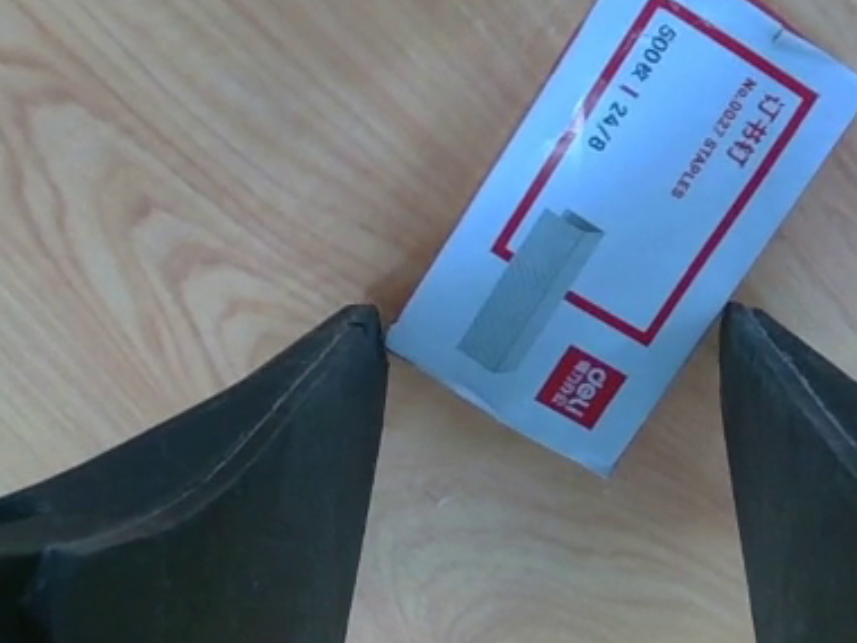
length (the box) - 7.1 centimetres
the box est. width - 3.8 centimetres
